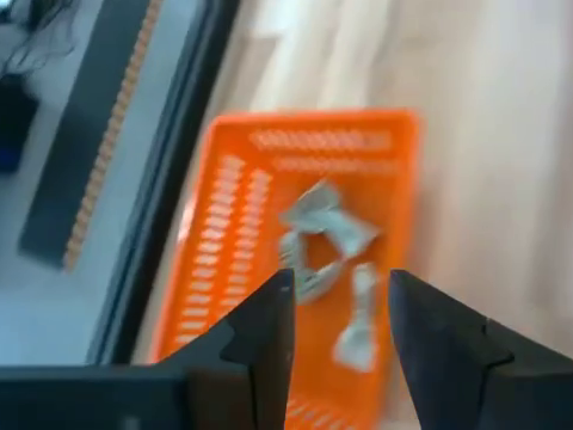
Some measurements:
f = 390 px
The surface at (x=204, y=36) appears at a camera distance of 29 cm.
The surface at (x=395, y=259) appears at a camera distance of 15 cm.
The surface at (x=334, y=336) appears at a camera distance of 20 cm.
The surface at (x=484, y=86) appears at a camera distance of 20 cm.
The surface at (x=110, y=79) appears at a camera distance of 188 cm.
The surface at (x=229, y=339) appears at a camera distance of 7 cm.
